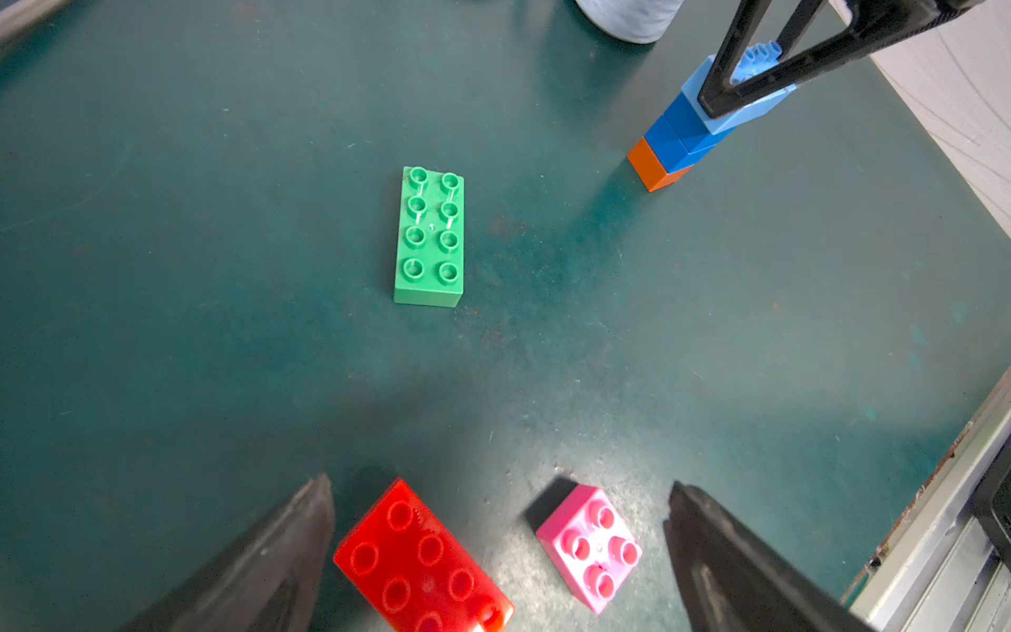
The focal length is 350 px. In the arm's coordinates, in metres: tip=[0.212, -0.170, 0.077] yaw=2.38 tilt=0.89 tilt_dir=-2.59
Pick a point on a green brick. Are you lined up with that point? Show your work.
Green brick: at (428, 234)
Going straight down, the gripper lands at: (454, 489)
Error right in the image ≈ -0.022 m
Error up in the image ≈ 0.107 m
Image right, in the arm's axes = (cos(yaw), sin(yaw)) = (cos(2.38), sin(2.38)) = (-0.724, 0.690)
Image up, in the arm's axes = (-sin(yaw), cos(yaw)) = (-0.690, -0.724)
Move = error right × image right + error up × image up = -0.022 × (-0.724, 0.690) + 0.107 × (-0.690, -0.724) = (-0.058, -0.093) m
New position = tip + move = (0.212, -0.170) + (-0.058, -0.093) = (0.154, -0.263) m
Distance to move = √((-0.058)² + (-0.093)²) = 0.110 m
Lined up (within 0.02 m)? 0.110 ≥ 0.02, so no
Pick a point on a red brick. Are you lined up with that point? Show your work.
Red brick: at (422, 558)
Going straight down, the gripper lands at: (454, 489)
Error right in the image ≈ -0.014 m
Error up in the image ≈ -0.019 m
Image right, in the arm's axes = (cos(yaw), sin(yaw)) = (cos(2.38), sin(2.38)) = (-0.724, 0.690)
Image up, in the arm's axes = (-sin(yaw), cos(yaw)) = (-0.690, -0.724)
Move = error right × image right + error up × image up = -0.014 × (-0.724, 0.690) + (-0.019) × (-0.690, -0.724) = (0.023, 0.004) m
New position = tip + move = (0.212, -0.170) + (0.023, 0.004) = (0.235, -0.166) m
Distance to move = √(0.023² + 0.004²) = 0.023 m
Lined up (within 0.02 m)? 0.023 ≥ 0.02, so no
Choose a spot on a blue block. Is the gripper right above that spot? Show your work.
Blue block: at (679, 142)
Going straight down, the gripper lands at: (454, 489)
Error right in the image ≈ 0.127 m
Error up in the image ≈ 0.185 m
Image right, in the arm's axes = (cos(yaw), sin(yaw)) = (cos(2.38), sin(2.38)) = (-0.724, 0.690)
Image up, in the arm's axes = (-sin(yaw), cos(yaw)) = (-0.690, -0.724)
Move = error right × image right + error up × image up = 0.127 × (-0.724, 0.690) + 0.185 × (-0.690, -0.724) = (-0.220, -0.046) m
New position = tip + move = (0.212, -0.170) + (-0.220, -0.046) = (-0.008, -0.216) m
Distance to move = √((-0.220)² + (-0.046)²) = 0.225 m
Lined up (within 0.02 m)? 0.225 ≥ 0.02, so no
